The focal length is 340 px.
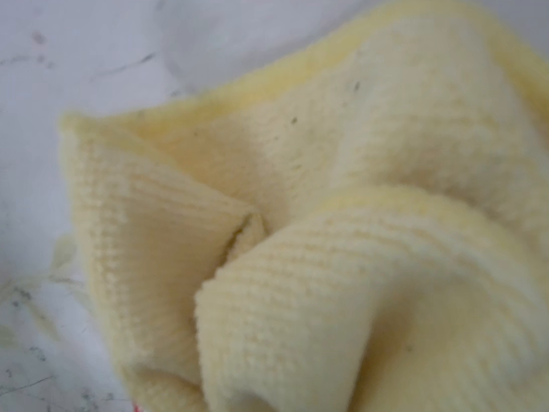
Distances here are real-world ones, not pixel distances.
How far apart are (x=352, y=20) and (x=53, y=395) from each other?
20.6cm

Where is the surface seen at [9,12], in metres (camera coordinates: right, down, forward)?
(-0.090, -0.061, 0.124)

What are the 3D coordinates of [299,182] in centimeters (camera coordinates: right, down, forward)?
(0.6, -0.5, 7.7)

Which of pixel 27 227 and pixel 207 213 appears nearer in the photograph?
pixel 207 213

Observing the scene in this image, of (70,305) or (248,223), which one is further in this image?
(70,305)

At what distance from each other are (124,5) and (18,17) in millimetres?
49

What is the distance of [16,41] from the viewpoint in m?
0.125

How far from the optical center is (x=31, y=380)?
0.176 m

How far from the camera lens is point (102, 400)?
15.1 centimetres

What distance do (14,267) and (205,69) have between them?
134mm

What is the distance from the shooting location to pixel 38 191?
0.450ft

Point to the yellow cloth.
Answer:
[355,251]

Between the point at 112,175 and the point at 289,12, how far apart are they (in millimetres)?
53

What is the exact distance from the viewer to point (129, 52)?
0.342 feet

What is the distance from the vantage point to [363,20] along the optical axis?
0.227 feet

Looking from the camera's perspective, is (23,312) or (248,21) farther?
(23,312)

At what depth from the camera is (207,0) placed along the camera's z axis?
91mm

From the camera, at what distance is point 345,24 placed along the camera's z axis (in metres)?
0.072
